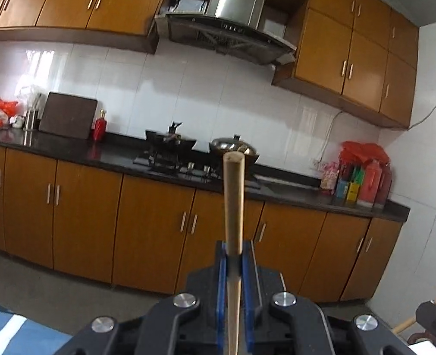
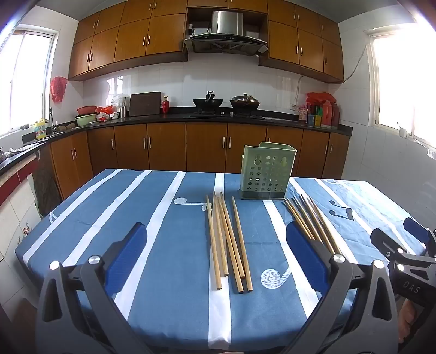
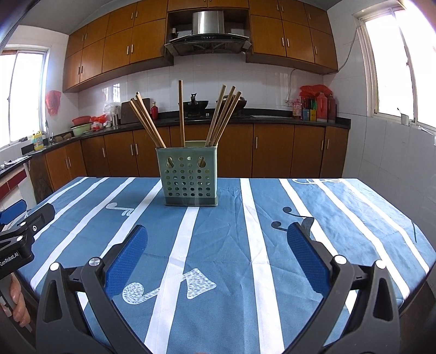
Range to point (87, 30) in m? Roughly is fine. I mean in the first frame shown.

Point (87, 30) sits about 1.3 metres away.

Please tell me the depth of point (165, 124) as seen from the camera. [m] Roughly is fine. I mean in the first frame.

Around 1.8 metres.

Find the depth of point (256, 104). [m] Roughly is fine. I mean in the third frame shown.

I'd estimate 1.9 metres.

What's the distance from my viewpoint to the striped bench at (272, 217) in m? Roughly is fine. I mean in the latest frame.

Approximately 0.3 metres.

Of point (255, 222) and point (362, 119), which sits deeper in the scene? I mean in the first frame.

Point (362, 119) lies farther out.

